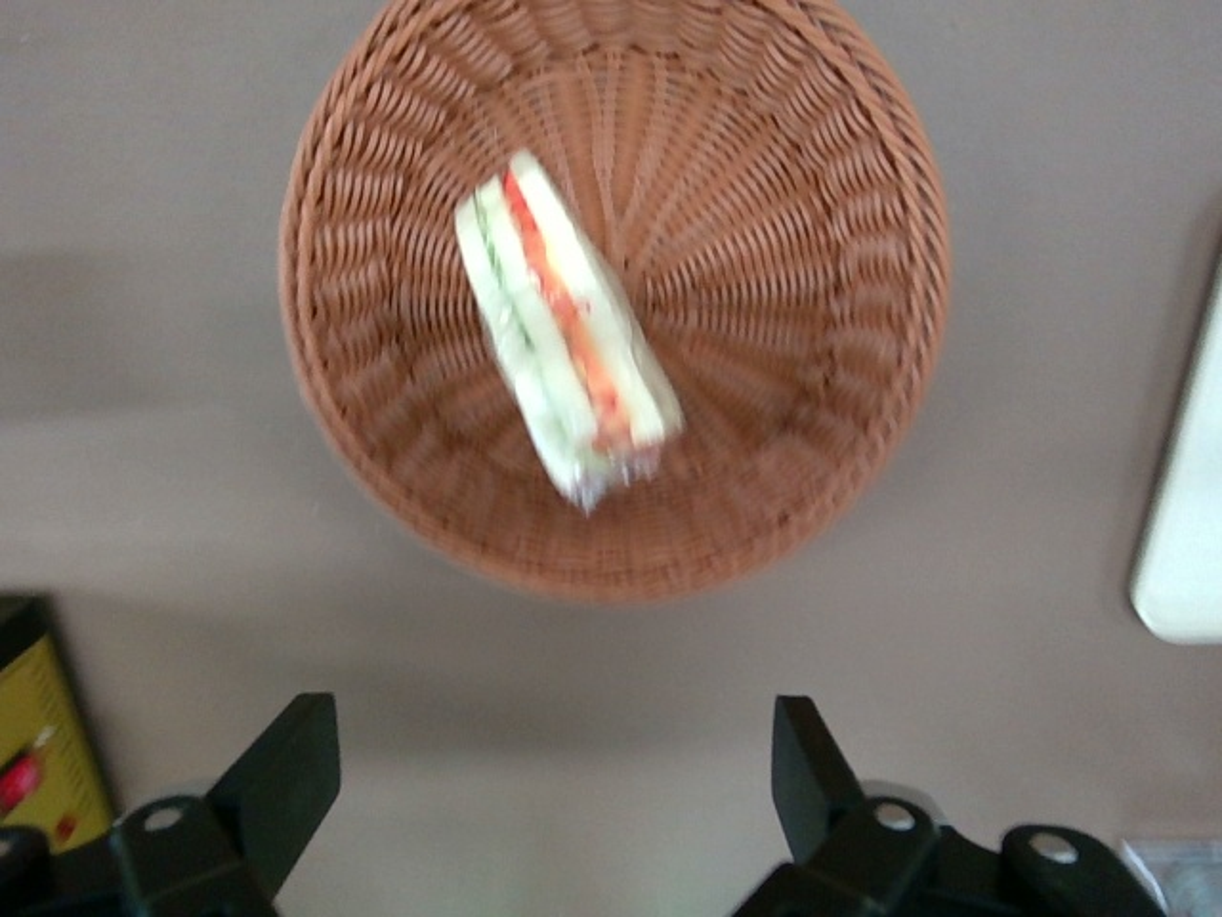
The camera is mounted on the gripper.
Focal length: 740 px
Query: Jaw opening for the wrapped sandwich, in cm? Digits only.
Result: 6
